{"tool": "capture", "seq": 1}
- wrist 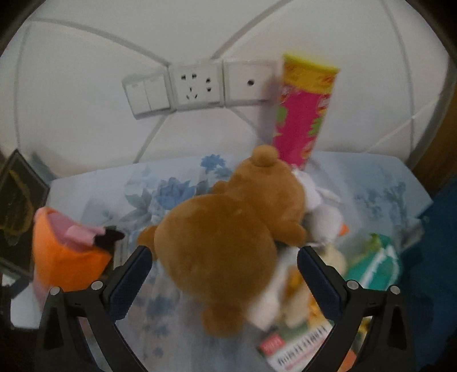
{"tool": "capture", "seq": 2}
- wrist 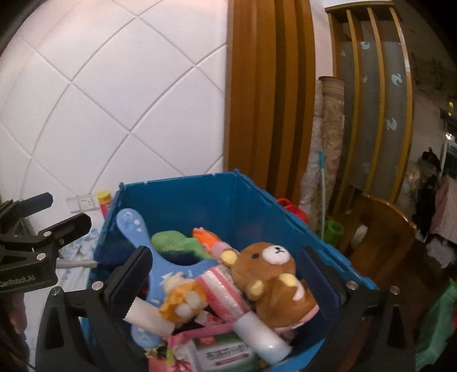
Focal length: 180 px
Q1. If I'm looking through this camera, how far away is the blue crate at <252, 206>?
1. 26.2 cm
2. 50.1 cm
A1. 2

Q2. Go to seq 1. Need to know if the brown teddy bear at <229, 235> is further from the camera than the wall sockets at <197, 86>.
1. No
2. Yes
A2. 1

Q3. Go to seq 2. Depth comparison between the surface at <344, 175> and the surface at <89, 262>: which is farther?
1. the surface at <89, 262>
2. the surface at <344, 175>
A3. 2

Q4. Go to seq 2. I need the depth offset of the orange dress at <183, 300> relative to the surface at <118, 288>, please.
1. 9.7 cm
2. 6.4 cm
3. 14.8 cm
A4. 3

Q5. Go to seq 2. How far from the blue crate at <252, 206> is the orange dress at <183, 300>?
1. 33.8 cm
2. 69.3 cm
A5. 1

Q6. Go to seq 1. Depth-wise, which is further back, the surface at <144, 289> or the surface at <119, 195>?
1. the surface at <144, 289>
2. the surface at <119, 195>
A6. 2

